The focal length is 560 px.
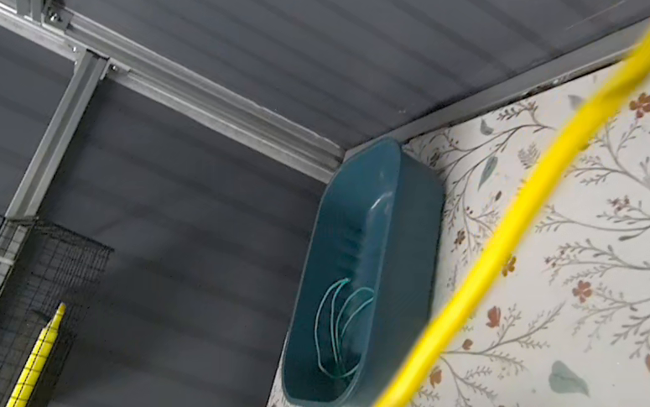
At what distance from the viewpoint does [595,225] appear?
391 millimetres

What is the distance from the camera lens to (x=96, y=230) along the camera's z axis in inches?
29.31

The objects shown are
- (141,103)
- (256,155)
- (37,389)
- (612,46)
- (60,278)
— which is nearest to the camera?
(612,46)

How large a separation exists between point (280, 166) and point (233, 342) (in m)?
0.248

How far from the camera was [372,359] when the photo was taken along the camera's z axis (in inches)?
18.51

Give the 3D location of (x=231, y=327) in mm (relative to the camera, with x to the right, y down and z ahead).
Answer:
(-132, 157, 811)

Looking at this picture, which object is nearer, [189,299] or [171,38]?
[171,38]

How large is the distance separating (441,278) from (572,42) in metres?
0.228

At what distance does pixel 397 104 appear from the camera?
700 mm

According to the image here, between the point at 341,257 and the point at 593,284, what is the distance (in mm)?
316

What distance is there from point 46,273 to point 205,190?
225mm

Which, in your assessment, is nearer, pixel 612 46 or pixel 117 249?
pixel 612 46

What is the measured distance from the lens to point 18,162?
0.709 metres

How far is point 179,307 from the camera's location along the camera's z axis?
781 mm

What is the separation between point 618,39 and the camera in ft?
1.447

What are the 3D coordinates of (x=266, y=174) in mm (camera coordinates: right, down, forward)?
(-91, -45, 858)

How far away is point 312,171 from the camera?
0.882 meters

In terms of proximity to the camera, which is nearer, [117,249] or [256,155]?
[117,249]

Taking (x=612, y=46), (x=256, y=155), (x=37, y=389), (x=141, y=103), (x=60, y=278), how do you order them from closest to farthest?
(x=612, y=46) → (x=37, y=389) → (x=60, y=278) → (x=141, y=103) → (x=256, y=155)

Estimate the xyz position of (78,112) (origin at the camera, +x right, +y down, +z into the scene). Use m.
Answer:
(-0.324, -0.115, 0.727)

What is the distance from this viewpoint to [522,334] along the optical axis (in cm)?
41.8

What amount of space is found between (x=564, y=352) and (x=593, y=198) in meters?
0.100

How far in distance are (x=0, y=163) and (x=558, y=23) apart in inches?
25.74
